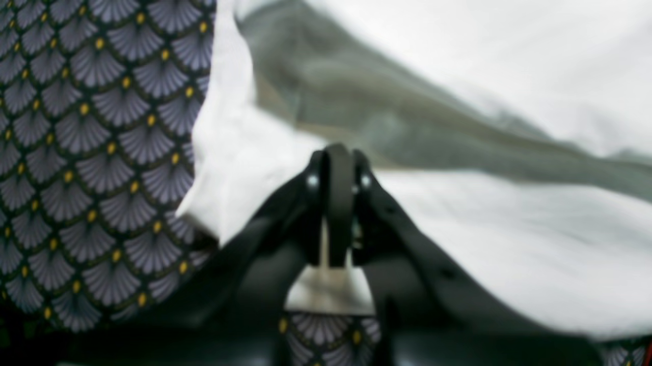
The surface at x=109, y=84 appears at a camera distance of 16.3 centimeters.
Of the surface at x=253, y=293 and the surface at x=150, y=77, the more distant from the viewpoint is the surface at x=150, y=77.
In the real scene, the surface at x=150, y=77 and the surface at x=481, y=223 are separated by 20.7 centimeters, point to point.
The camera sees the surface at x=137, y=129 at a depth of 16.0 centimeters.
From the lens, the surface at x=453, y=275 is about 6.4 centimeters away.
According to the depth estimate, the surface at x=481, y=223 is 15.0 centimeters from the camera.
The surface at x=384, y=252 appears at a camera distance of 8.3 centimeters.
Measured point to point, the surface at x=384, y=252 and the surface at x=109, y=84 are 18.7 centimeters apart.
